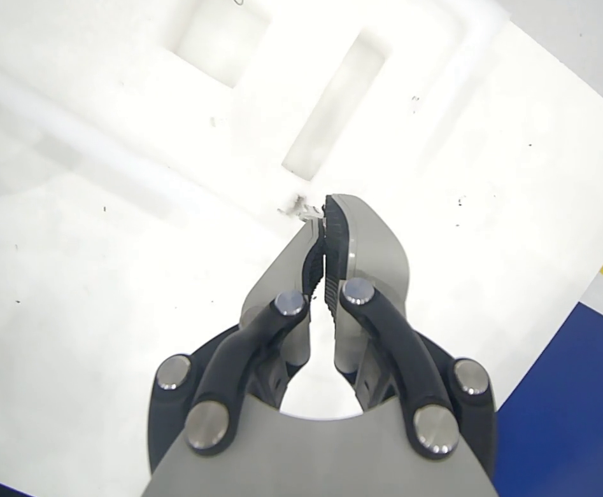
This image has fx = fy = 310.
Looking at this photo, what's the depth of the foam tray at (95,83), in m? 0.174 m
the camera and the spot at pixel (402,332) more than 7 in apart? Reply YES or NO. NO
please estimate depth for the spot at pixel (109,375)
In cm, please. 28.2 cm
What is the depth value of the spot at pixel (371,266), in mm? 90 mm
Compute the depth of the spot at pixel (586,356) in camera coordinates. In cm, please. 30.1 cm
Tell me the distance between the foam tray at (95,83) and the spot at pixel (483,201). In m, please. 0.287 m
